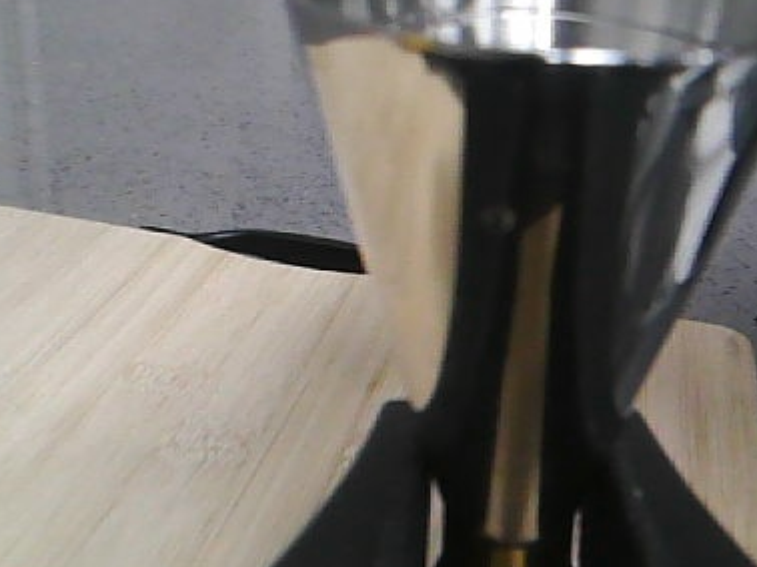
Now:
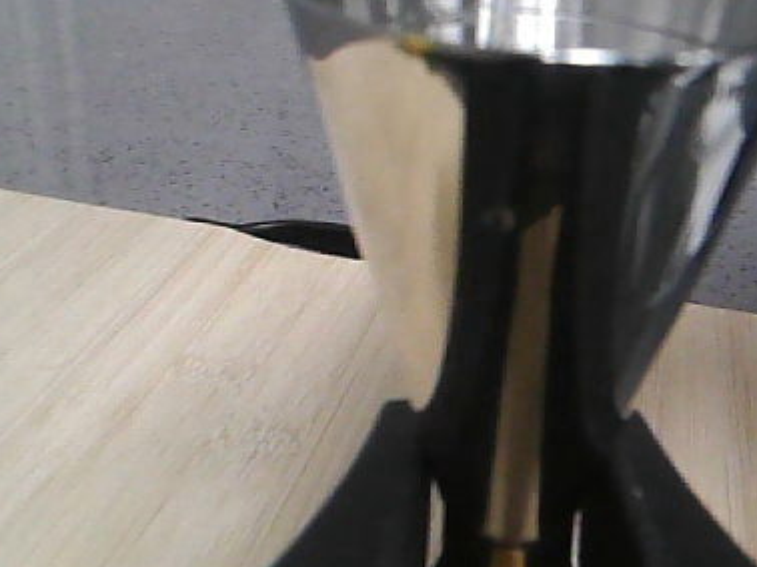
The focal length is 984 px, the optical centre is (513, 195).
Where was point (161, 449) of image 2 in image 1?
[108, 457]
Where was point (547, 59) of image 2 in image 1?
moved
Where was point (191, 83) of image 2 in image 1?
[152, 93]
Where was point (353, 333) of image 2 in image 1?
[307, 342]
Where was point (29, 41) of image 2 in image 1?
out of view
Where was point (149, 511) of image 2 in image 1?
[94, 518]
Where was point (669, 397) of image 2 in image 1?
hidden
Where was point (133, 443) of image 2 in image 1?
[80, 451]
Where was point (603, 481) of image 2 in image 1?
on the gripper
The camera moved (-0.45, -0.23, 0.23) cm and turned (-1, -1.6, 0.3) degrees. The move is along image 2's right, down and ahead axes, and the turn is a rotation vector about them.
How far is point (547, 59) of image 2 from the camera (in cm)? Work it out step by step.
In image 1: it moved, so can't triangulate
Depth by eye ≈ 6.7 cm
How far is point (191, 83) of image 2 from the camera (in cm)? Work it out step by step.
In image 1: (152, 93)
Lens distortion: small
Corrected for the turn = (152, 93) rotated by (1, 1.6, -0.3) degrees = (182, 78)
Parallax in x = 182 - 191 = -9 px, too small to triangulate
Depth by eye ≈ 47.5 cm
